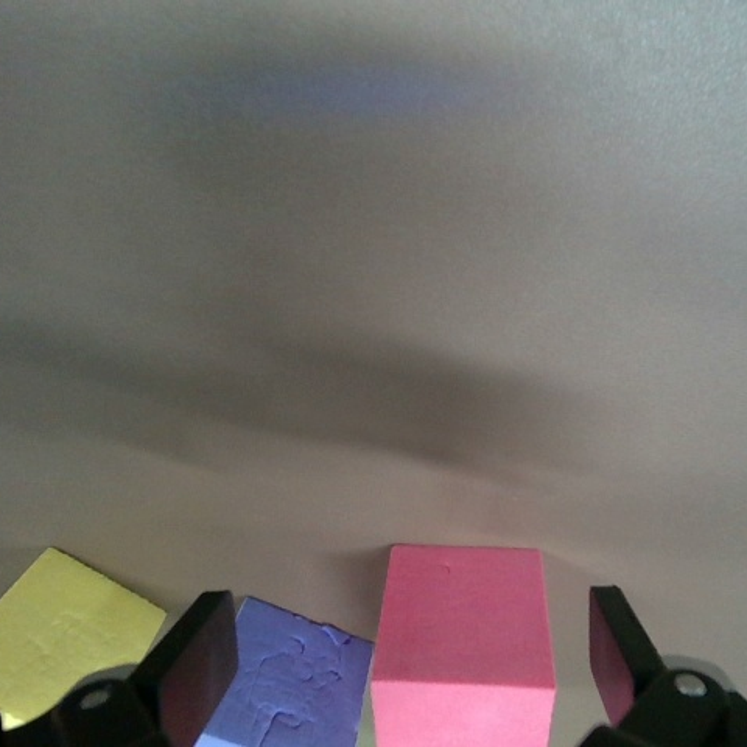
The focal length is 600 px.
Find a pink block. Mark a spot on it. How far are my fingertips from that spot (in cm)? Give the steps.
Where the fingertips would meet: pixel (413, 595), depth ≈ 16.4 cm
Pink block: pixel (466, 652), depth ≈ 19.8 cm
Ahead = object depth − fingertip depth = 19.8 − 16.4 = 3.4 cm
Right of the fingertips ≈ 1.5 cm
Down from the fingertips ≈ 3.2 cm
Total distance = √(ahead² + right² + down²) = √(3.4² + 1.5² + 3.2²) = 4.9 cm
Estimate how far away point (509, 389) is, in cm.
20.2
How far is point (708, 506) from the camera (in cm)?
21.9
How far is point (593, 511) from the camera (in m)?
0.22
